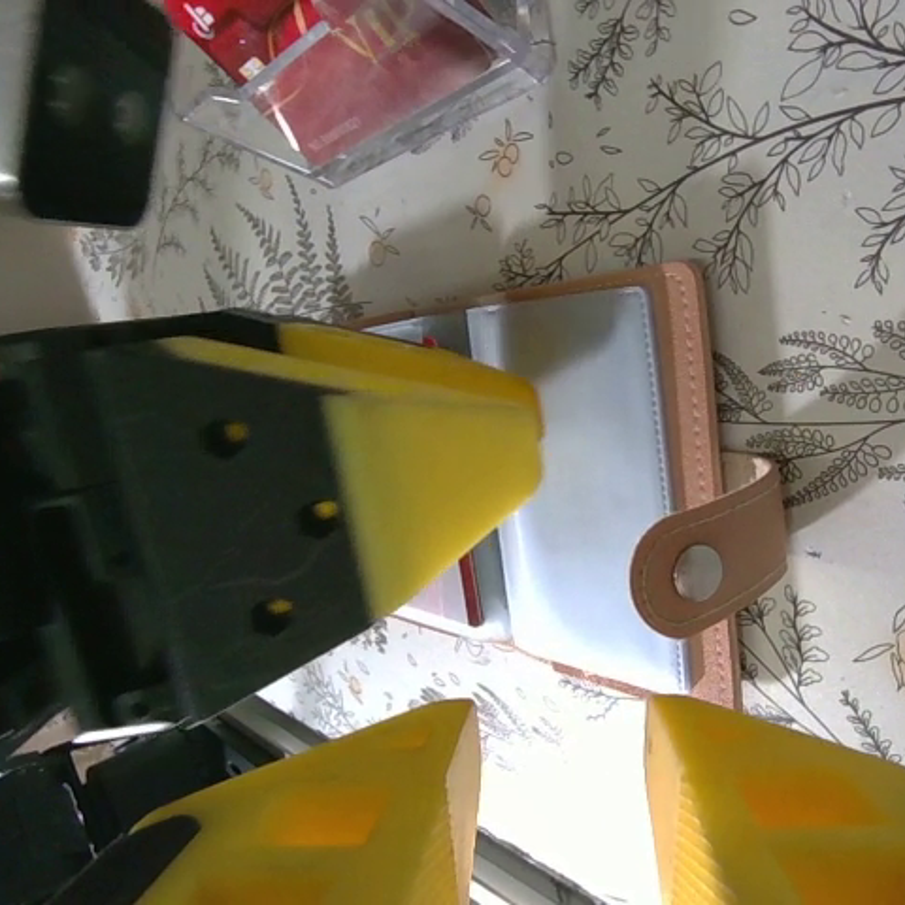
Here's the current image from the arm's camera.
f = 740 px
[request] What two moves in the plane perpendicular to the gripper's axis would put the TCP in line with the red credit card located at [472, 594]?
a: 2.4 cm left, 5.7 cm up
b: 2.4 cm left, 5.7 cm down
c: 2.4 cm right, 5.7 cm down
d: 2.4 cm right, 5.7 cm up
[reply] b
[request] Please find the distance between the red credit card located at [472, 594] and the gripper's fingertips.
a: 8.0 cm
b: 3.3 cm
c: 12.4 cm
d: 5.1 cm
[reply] c
